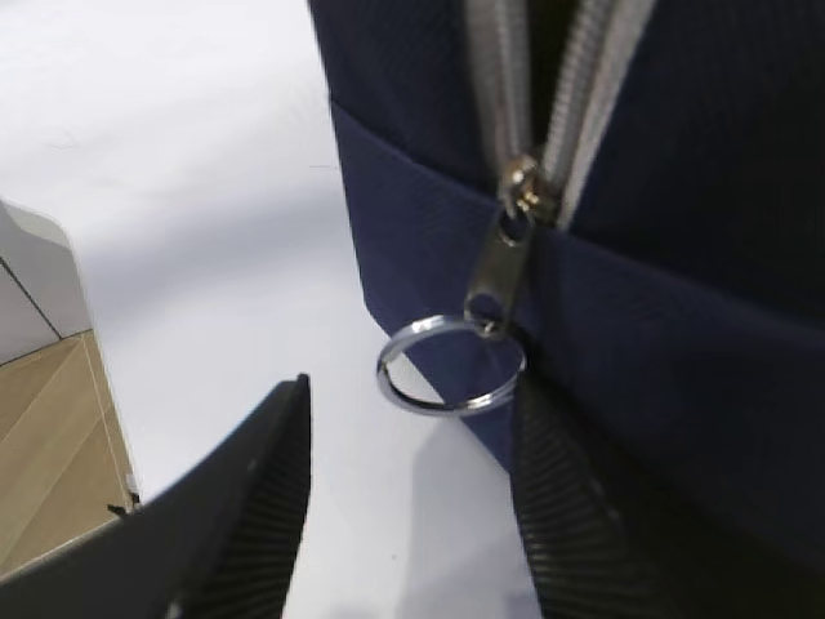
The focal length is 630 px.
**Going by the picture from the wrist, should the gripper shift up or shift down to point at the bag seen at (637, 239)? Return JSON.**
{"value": "up"}

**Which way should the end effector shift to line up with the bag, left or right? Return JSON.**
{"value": "right"}

